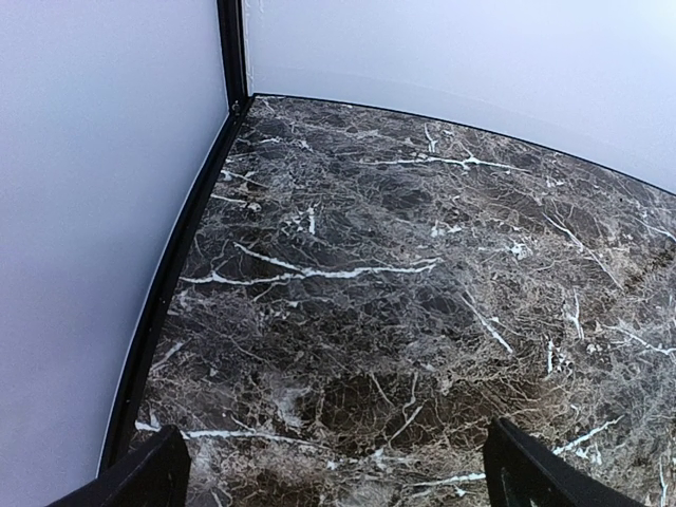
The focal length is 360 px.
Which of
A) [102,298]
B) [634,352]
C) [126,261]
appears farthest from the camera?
[634,352]

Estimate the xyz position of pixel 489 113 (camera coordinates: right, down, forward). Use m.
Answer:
(0.278, -0.245, 0.554)

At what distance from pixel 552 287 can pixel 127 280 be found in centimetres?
49.5

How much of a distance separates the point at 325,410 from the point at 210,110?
446 mm

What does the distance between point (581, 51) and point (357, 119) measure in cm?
39.5

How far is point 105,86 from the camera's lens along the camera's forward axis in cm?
24.5

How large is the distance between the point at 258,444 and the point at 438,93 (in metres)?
0.56

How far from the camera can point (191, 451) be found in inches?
10.92

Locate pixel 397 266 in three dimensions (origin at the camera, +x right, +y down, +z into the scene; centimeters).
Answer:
(7.6, 1.3, 39.8)

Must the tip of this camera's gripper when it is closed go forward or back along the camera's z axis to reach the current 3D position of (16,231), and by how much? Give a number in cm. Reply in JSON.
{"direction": "forward", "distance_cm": 8.4}

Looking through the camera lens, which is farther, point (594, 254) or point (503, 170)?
point (503, 170)

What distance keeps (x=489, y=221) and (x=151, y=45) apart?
1.490 ft

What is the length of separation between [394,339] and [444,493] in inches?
6.35

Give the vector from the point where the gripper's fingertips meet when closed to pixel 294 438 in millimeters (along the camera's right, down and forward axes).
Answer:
(-34, 109, 201)

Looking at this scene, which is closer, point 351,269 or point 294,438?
point 294,438

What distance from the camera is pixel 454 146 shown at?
20.53 inches

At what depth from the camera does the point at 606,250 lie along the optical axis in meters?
0.44

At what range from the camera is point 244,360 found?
1.080ft

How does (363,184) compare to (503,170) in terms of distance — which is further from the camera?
(503,170)

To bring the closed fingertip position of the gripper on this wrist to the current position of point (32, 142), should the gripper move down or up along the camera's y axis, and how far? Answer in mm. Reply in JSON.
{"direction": "up", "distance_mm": 130}

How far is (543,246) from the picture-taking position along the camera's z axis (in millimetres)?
431

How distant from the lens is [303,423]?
0.30 metres

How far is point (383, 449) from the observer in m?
0.29

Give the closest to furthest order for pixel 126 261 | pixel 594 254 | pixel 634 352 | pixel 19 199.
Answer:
pixel 19 199 < pixel 126 261 < pixel 634 352 < pixel 594 254

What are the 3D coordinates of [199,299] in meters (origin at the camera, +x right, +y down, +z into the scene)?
(-0.135, 0.046, 0.359)

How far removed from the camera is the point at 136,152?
1.056 feet

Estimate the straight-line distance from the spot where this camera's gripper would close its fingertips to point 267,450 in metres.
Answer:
0.23
